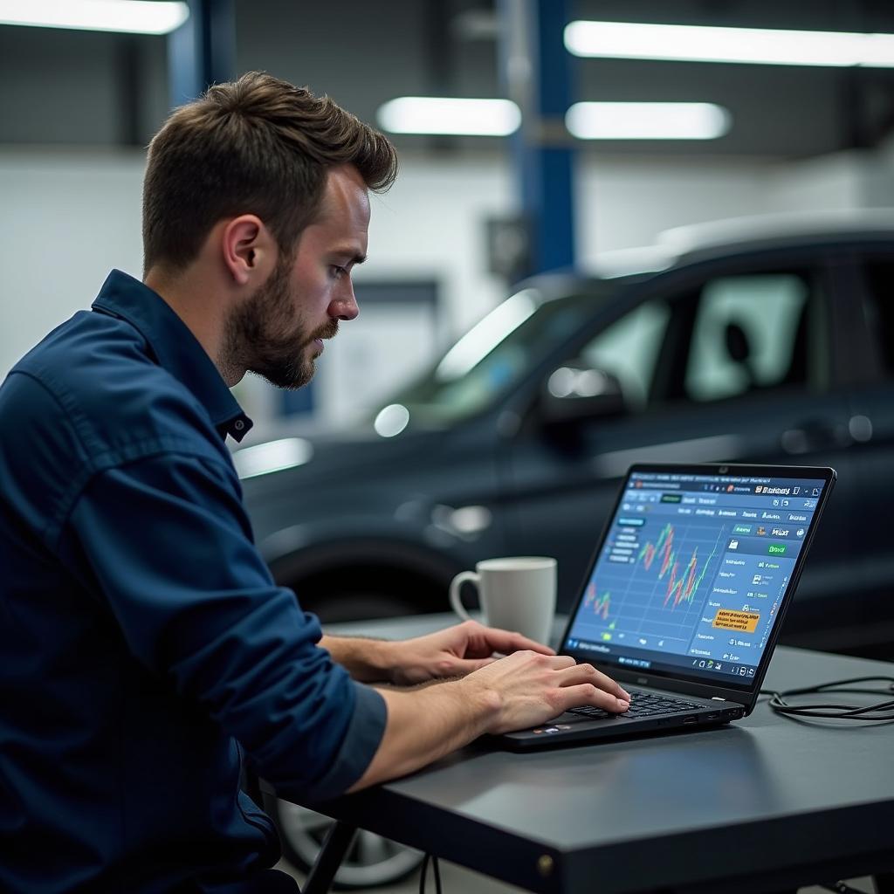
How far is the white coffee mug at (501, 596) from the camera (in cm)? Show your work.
Edge pixels: (449, 600), (556, 600)
Actual span: about 16.0 cm
Span in pixels = 556 - 449 = 107 px
Focal length: about 1370 px
Distance from the camera = focal length * actual span / span in pixels = 1370 * 16.0 / 107 = 204.9 cm
